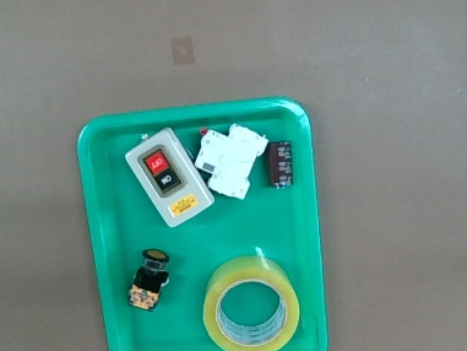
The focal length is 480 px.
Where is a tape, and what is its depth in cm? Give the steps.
Pixel: (267, 338)
Opposite edges: (204, 306), (298, 306)
Size in the image = 298 − 204 = 94 px
Actual size ≈ 10.8 cm
Distance from the camera = focal length × actual size ÷ size in the image = 480 × 10.8 ÷ 94 = 55.1 cm
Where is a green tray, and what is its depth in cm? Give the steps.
Pixel: (161, 347)
Opposite edges: (94, 255), (318, 231)
Size in the image = √((318 − 94)² + (255 − 231)²) = 225 px
Actual size ≈ 26.1 cm
Distance from the camera = focal length × actual size ÷ size in the image = 480 × 26.1 ÷ 225 = 55.7 cm
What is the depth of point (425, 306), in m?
0.598
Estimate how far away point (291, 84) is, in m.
0.548
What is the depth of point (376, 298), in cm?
59.6
